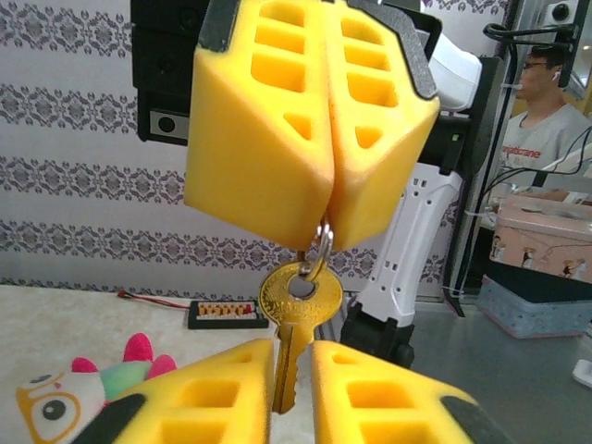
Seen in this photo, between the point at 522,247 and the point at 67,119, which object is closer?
the point at 522,247

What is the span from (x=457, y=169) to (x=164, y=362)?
411 millimetres

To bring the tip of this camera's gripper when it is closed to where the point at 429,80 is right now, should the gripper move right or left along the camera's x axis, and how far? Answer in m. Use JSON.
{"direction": "right", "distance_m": 0.032}

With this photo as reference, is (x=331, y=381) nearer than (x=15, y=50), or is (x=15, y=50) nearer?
(x=331, y=381)

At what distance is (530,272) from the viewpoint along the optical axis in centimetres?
67.0

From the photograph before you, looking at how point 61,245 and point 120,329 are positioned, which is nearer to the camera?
point 120,329

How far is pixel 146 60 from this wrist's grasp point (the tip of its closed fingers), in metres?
0.101

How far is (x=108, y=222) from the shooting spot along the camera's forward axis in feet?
2.453

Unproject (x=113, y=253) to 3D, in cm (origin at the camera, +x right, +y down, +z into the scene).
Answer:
(-37.6, 6.1, 77.1)

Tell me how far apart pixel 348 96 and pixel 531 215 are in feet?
2.390

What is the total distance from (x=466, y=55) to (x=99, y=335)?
25.38 inches

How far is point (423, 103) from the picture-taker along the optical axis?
0.256 feet

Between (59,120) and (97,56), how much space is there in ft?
0.468

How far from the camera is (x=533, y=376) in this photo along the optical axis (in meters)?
0.591

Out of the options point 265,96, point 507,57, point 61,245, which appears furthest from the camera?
point 61,245

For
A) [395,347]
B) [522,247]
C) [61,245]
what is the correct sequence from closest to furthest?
[395,347] < [522,247] < [61,245]

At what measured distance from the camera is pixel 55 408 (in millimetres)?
364

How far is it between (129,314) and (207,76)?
0.676 metres

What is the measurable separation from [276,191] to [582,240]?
0.710 m

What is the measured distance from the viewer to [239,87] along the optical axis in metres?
0.064

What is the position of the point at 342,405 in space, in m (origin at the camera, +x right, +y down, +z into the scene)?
(0.009, 0.031, 0.062)

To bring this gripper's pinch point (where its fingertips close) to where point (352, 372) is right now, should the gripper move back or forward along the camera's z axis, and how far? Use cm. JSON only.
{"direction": "back", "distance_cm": 2.1}

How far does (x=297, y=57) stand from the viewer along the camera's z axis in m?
0.074

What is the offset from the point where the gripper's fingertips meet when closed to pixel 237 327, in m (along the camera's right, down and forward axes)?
(-0.094, 0.148, 0.551)

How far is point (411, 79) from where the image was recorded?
8.4 centimetres

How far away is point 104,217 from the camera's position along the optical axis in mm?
745

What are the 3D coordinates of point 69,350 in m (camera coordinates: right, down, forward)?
(-0.339, 0.192, 0.554)
